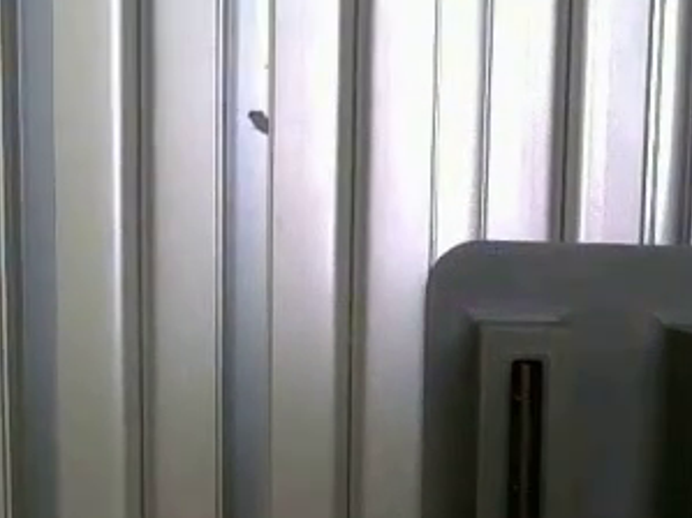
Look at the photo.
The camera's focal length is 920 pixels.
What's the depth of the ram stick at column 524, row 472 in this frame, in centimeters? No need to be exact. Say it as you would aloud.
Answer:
fourteen centimetres
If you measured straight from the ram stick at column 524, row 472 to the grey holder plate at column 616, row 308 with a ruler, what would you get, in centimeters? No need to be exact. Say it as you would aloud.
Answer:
four centimetres
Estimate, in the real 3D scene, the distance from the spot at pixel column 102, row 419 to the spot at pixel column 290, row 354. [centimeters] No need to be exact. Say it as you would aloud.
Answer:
four centimetres
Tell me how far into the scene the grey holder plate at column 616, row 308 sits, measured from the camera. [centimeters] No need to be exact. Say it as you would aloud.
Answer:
sixteen centimetres
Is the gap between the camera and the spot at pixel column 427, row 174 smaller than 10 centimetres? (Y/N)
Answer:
N
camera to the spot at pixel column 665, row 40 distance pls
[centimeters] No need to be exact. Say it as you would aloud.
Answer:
seventeen centimetres
